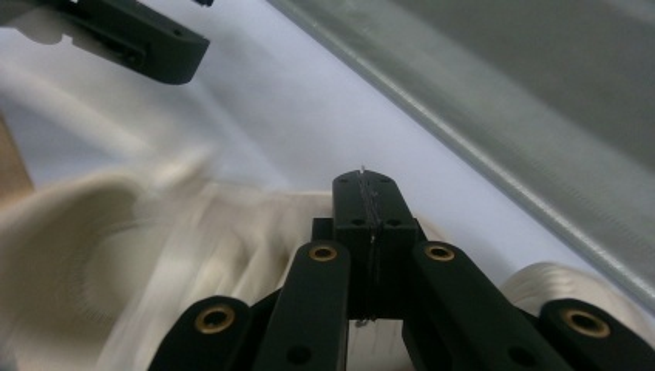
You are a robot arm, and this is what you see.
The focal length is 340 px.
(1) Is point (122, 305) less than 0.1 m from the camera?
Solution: no
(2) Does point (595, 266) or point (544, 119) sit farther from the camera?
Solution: point (544, 119)
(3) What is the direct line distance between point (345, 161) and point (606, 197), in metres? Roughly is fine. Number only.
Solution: 0.14
